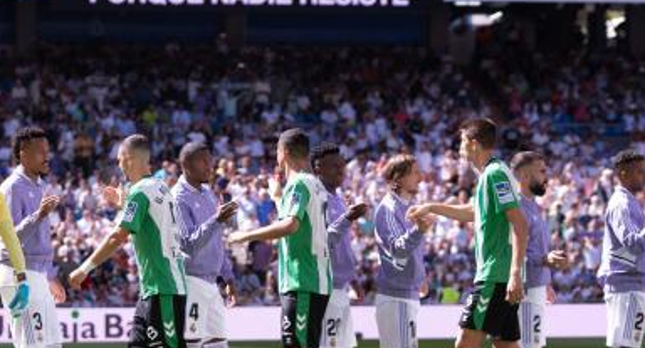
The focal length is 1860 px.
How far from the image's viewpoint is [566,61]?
5447 centimetres

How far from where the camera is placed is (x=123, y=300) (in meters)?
37.0

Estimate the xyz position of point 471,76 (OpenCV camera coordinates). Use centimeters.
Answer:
(427, -280, 5366)

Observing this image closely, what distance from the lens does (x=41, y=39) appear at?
2036 inches

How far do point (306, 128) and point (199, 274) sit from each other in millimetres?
31876

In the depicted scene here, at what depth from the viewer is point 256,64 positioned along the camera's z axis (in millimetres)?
51604

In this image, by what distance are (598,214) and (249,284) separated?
8926 mm

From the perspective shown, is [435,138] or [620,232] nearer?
[620,232]

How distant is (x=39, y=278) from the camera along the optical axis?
15.9 meters

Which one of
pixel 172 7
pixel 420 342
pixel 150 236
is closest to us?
pixel 150 236

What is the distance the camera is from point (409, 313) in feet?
55.1

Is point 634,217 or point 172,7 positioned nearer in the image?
point 634,217

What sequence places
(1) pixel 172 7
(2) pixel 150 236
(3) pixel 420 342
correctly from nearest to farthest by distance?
(2) pixel 150 236
(3) pixel 420 342
(1) pixel 172 7

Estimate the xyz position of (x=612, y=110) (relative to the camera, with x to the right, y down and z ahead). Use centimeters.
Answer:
(803, -177, 5196)

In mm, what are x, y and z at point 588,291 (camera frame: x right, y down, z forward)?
(5723, 2531, 40206)

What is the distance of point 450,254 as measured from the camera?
39.6m

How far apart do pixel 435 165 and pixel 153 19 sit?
11.0 metres

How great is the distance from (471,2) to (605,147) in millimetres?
5325

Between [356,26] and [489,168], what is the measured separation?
39.7m

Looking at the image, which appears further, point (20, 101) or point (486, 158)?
point (20, 101)

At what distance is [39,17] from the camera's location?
5209cm

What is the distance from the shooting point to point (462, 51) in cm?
5526

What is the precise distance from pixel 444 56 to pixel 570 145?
6.46 meters
